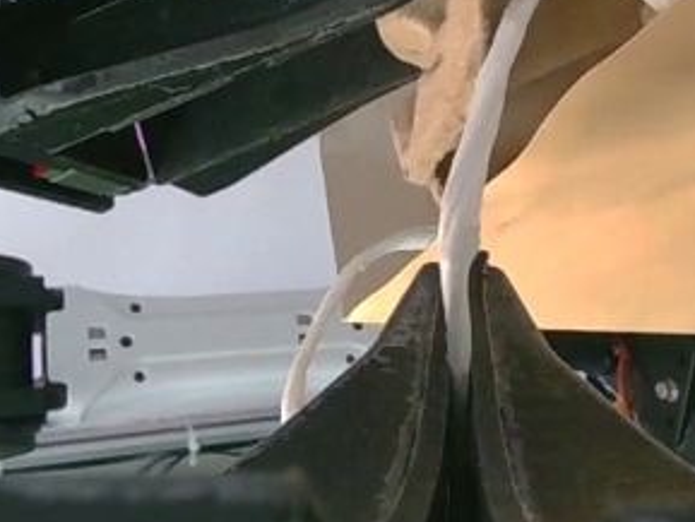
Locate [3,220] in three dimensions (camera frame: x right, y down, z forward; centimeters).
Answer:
(-26.4, -3.4, 84.5)

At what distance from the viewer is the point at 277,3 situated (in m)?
0.193

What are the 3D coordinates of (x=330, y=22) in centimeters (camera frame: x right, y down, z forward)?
(-0.3, -4.4, 19.1)

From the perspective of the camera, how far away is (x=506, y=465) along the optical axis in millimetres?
79

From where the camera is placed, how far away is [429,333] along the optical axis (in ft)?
0.366

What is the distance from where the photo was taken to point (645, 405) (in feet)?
2.034

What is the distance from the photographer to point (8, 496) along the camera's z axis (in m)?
0.036

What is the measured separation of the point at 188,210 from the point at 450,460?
800mm

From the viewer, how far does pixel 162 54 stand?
0.636 ft

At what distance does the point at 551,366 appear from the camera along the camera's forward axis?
0.332 feet

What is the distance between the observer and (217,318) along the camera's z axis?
57.6 cm

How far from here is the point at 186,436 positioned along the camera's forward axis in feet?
2.810

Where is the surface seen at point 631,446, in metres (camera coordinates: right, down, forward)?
(0.023, 0.015, 0.082)
